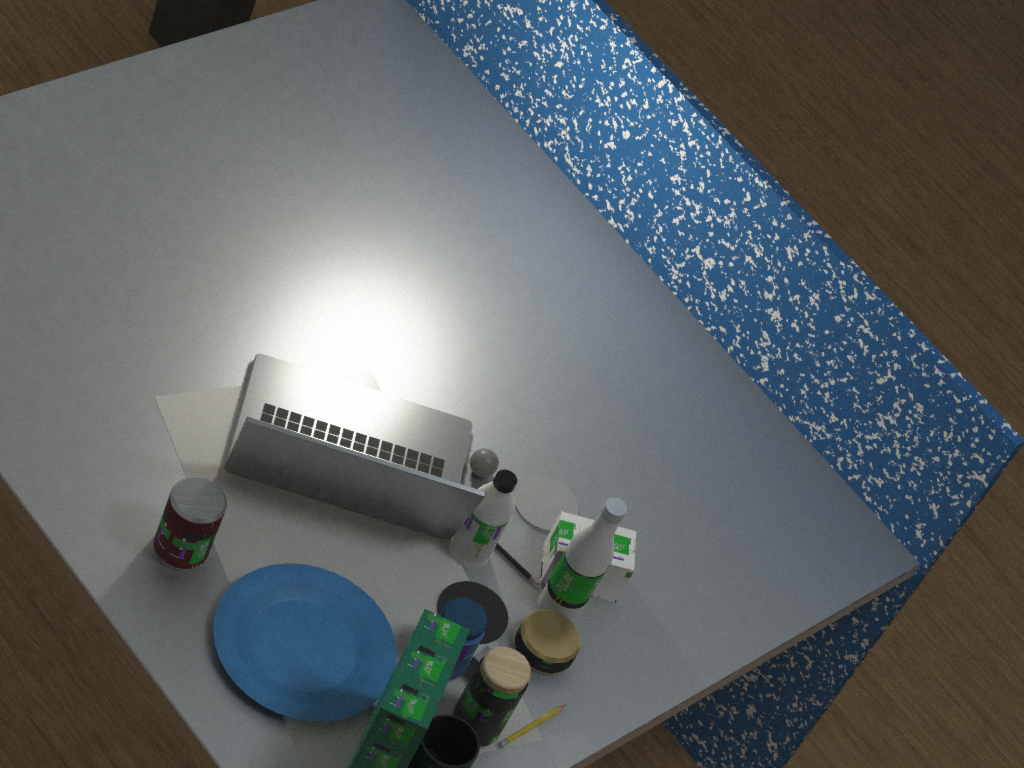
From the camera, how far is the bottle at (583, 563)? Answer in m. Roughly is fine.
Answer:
3.4 m
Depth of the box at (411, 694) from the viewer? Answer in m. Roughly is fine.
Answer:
3.0 m
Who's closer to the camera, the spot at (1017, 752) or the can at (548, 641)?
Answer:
the can at (548, 641)
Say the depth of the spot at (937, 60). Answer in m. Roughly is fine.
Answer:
5.8 m
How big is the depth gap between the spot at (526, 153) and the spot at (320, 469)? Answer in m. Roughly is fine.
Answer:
0.7 m
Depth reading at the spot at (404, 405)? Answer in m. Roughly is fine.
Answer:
3.6 m
